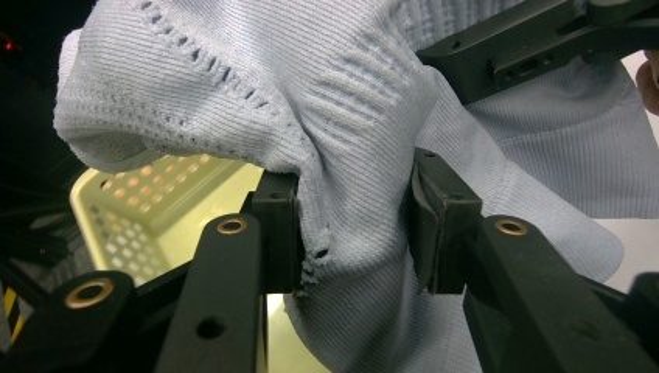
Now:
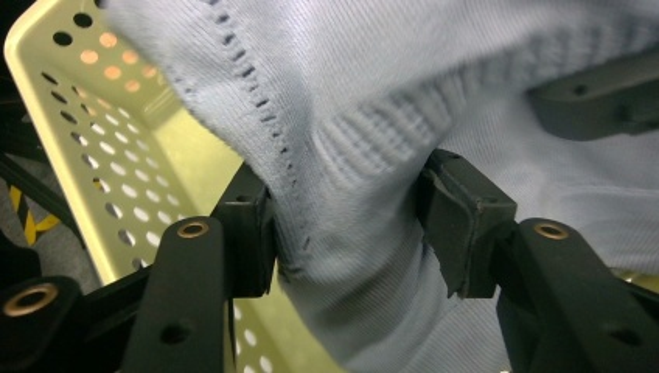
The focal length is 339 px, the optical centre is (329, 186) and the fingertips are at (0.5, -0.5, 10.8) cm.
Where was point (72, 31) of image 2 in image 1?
[112, 180]
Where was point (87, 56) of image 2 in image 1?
[119, 193]
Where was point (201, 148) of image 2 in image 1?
[190, 248]
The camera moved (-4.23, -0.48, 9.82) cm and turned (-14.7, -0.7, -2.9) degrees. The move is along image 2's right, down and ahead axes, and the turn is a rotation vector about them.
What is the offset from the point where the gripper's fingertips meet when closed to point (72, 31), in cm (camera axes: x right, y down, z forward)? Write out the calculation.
Same point in image 1: (112, 180)
Lens distortion: small
Corrected for the turn = (112, 180) rotated by (14.7, 0.7, 2.9) degrees = (112, 80)
Parallax in y = 80 - 31 = 49 px
Pixels from centre = 80 - 186 = -106 px
Depth = (focal length × move down - pixels from centre × move ahead) / parallax = (339 × (-0.48) - (-106) × 9.82) / 49 = (-162.72 - (-1040.92)) / 49 = 878.2 / 49 = 17.9 cm
Right of the camera ≈ -13.8 cm
Down from the camera ≈ -8.3 cm
From the fingertips = (right, down, depth) - fingertips = (-13.8, -8.3, 17.9) - (0.5, -0.5, 10.8) = (-14.3, -7.8, 7.1) cm
Between the fingers? no
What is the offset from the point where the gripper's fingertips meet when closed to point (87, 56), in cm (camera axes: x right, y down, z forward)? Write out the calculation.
Same point in image 1: (119, 193)
Lens distortion: small
Corrected for the turn = (119, 193) rotated by (14.7, 0.7, 2.9) degrees = (120, 94)
Parallax in y = 94 - 56 = 38 px
Pixels from centre = 94 - 186 = -92 px
Depth = (focal length × move down - pixels from centre × move ahead) / parallax = (339 × (-0.48) - (-92) × 9.82) / 38 = (-162.72 - (-903.44)) / 38 = 740.72 / 38 = 19.5 cm
Right of the camera ≈ -14.1 cm
Down from the camera ≈ -7.6 cm
From the fingertips = (right, down, depth) - fingertips = (-14.1, -7.6, 19.5) - (0.5, -0.5, 10.8) = (-14.6, -7.1, 8.7) cm
Between the fingers? no
